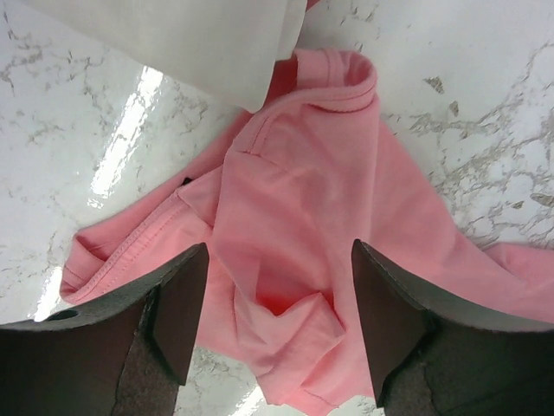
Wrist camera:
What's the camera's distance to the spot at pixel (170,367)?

That's 9.9 cm.

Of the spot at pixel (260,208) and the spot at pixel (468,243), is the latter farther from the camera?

Yep

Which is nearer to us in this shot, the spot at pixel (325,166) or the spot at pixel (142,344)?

The spot at pixel (142,344) is closer.

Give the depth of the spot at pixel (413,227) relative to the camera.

Close to 20.6 cm.

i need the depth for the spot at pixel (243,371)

Somewhere near 25.5 cm.

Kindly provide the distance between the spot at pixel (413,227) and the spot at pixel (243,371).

~16.3 cm

